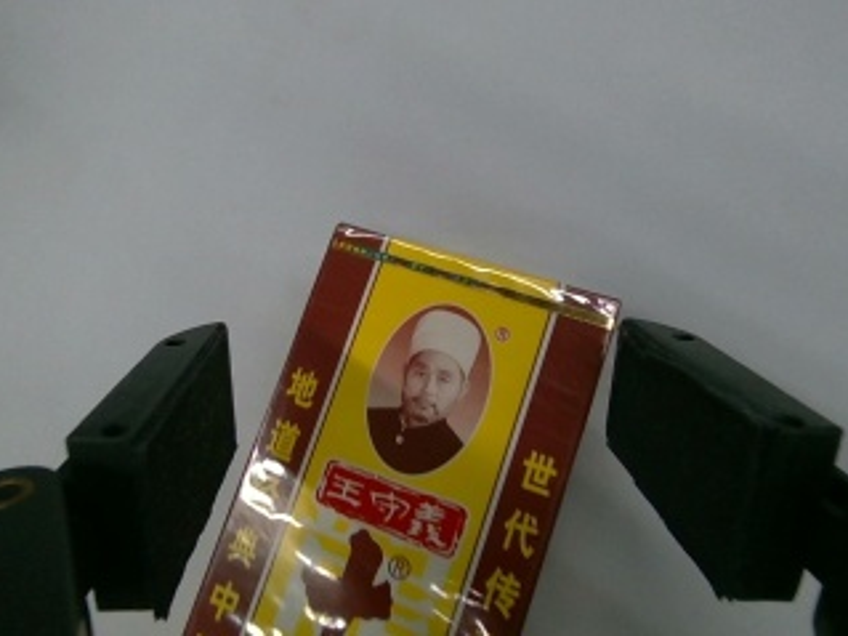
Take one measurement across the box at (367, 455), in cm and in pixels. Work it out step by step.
Real size: about 5.8 cm
Opposite edges: (263, 423), (558, 515)
Size in pixels = sqrt((558 - 263)^2 + (515 - 423)^2) = 309 px
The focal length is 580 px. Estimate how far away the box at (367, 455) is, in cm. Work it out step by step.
Distance from the camera = focal length * real size / size in pixels = 580 * 5.8 / 309 = 10.9 cm
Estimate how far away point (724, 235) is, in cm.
12.9
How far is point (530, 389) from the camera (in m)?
0.107
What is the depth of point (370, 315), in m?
0.116
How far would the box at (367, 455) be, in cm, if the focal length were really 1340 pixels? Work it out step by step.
Distance from the camera = focal length * real size / size in pixels = 1340 * 5.8 / 309 = 25.2 cm
